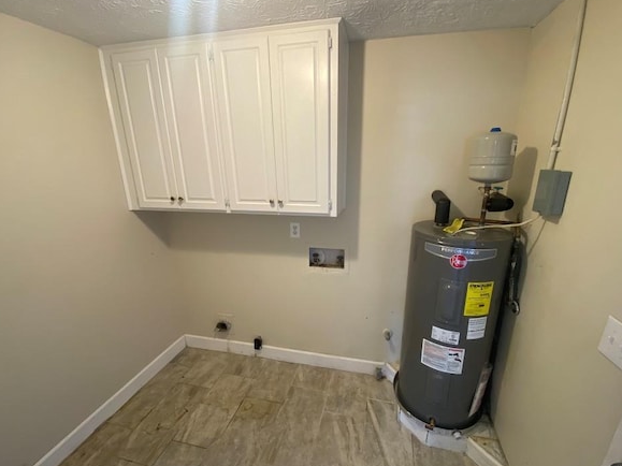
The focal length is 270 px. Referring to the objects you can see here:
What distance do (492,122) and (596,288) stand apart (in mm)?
1061

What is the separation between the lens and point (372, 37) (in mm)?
1568

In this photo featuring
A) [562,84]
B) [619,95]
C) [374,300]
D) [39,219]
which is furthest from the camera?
[374,300]

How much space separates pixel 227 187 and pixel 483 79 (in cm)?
161

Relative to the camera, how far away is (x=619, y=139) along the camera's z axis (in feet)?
2.65

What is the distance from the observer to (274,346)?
227cm

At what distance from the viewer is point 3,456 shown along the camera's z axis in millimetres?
1311

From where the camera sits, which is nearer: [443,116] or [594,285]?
[594,285]

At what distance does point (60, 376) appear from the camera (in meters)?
1.55

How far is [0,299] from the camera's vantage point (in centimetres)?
131

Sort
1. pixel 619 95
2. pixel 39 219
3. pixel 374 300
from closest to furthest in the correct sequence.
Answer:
1. pixel 619 95
2. pixel 39 219
3. pixel 374 300

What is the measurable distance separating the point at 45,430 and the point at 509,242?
2600 millimetres

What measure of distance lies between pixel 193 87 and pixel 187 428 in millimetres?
2078

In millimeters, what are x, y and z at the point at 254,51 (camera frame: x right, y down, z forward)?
(-296, -958, 1466)

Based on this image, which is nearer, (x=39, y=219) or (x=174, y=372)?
(x=39, y=219)

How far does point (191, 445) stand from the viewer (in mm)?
1588

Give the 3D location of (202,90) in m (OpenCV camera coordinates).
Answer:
(-0.61, -0.80, 1.58)

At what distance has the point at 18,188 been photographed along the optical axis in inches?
53.8

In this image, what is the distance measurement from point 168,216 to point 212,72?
1.18 meters

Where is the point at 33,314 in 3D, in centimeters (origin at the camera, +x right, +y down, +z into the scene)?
(-143, 42, 143)

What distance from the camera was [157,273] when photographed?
2153mm

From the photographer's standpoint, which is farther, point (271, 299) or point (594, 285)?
point (271, 299)

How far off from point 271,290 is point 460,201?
1.51 m
